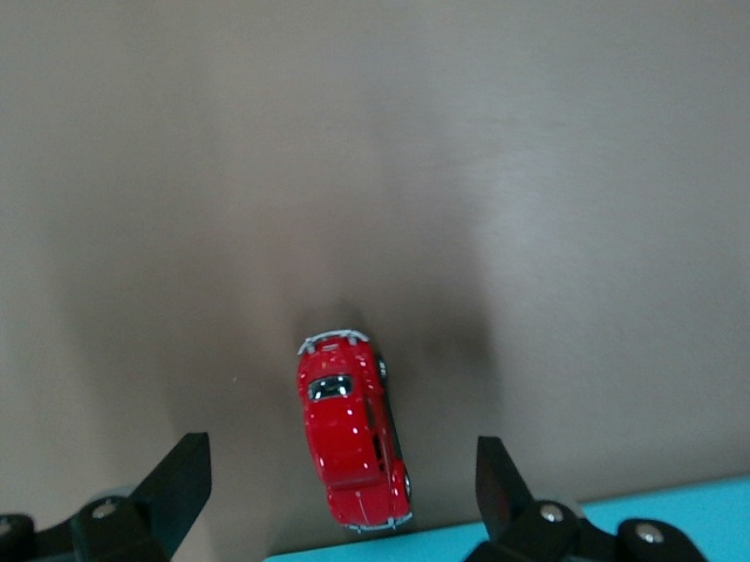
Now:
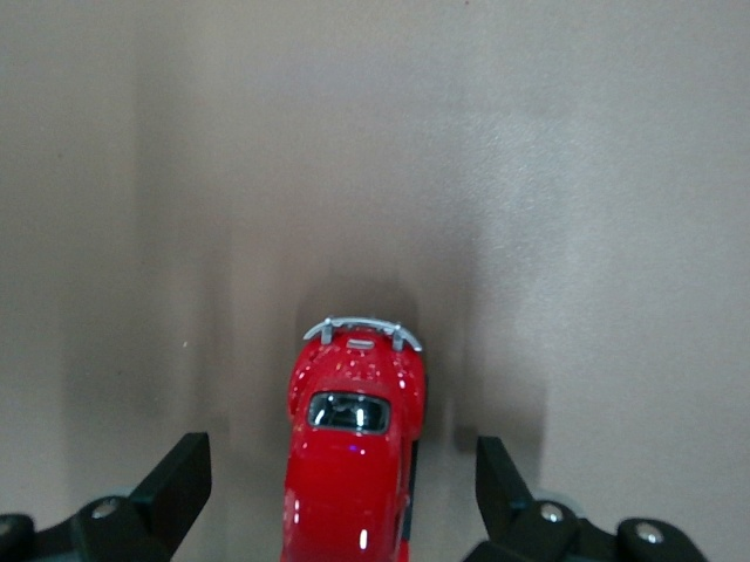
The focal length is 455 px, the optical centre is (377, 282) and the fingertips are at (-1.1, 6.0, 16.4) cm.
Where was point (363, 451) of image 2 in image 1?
[346, 407]
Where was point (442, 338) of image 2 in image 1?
[382, 329]
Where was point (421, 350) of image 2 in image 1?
[368, 340]
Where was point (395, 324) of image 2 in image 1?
[347, 330]
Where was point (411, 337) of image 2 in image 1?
[360, 334]
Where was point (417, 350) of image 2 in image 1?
[365, 341]
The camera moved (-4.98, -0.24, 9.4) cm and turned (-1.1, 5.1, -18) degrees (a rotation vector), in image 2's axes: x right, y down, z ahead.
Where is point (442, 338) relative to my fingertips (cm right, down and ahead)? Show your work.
Same point in image 1: (382, 329)
Lens distortion: small
Corrected for the turn = (382, 329) rotated by (1.1, -5.1, 18) degrees = (329, 313)
Shift in x = 329 - 442 = -113 px
Pixels from centre = 329 - 377 = -48 px
Depth = (focal length * move right - pixels from centre * move ahead) / shift = (455 * (-4.98) - (-48) * 9.4) / (-113) = (-2265.9 - (-451.2)) / (-113) = -1814.7 / (-113) = 16.1 cm
Right of the camera = (x - centre x) * depth / focal length = (442 - 377) * 16.1 / 455 = 2.3 cm
Down from the camera = (y - centre y) * depth / focal length = (338 - 282) * 16.1 / 455 = 2.0 cm
Offset = (right, down, depth) - fingertips = (2.3, 2.0, 16.1) - (-1.1, 6.0, 16.4) = (3.4, -4.0, -0.3) cm
Between the fingers? no
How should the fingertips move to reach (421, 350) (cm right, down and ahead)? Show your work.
Same point in image 1: (368, 340)
Lens distortion: small
Corrected for the turn = (368, 340) rotated by (1.1, -5.1, 18) degrees = (312, 320)
Shift in x = 312 - 421 = -109 px
Pixels from centre = 312 - 377 = -65 px
Depth = (focal length * move right - pixels from centre * move ahead) / shift = (455 * (-4.98) - (-65) * 9.4) / (-109) = (-2265.9 - (-611)) / (-109) = -1654.9 / (-109) = 15.2 cm
Right of the camera = (x - centre x) * depth / focal length = (421 - 377) * 15.2 / 455 = 1.5 cm
Down from the camera = (y - centre y) * depth / focal length = (350 - 282) * 15.2 / 455 = 2.3 cm
Offset = (right, down, depth) - fingertips = (1.5, 2.3, 15.2) - (-1.1, 6.0, 16.4) = (2.6, -3.7, -1.2) cm
Between the fingers? no
